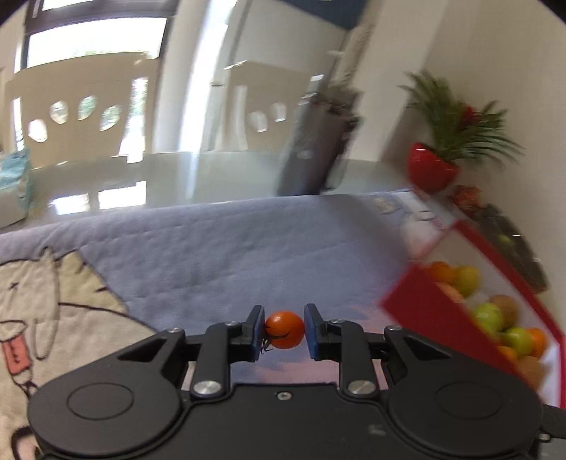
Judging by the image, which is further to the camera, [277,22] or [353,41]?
[277,22]

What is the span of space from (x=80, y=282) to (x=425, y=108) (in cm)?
77.8

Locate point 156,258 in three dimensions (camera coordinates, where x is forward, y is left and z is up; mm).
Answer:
(208, 110, -10)

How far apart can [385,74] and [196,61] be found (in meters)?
0.990

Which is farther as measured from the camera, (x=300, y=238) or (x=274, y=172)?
(x=274, y=172)

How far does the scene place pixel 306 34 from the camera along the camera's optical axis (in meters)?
0.813

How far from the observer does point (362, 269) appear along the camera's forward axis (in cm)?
28.4

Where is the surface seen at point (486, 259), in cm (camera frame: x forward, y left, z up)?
(32.3, -31.7, -1.9)

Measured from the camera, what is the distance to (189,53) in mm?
1211

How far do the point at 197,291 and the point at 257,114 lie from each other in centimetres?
50.8

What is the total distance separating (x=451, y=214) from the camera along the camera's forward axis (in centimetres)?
60.4

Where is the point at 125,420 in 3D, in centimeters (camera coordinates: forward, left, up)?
(4.2, 3.6, -4.0)

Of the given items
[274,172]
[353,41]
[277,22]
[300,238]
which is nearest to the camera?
[300,238]

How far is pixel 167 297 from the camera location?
0.617ft

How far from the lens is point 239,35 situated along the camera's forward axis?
2.435 feet

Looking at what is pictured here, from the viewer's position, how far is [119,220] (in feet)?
0.708

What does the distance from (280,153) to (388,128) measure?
0.384 metres

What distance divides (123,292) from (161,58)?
66.27 inches

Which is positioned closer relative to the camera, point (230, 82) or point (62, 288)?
point (62, 288)

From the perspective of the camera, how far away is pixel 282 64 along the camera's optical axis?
0.890m

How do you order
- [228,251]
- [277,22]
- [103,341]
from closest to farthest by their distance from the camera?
[103,341]
[228,251]
[277,22]

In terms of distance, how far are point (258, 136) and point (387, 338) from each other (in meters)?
0.603

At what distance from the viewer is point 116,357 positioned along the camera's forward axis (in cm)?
6.5
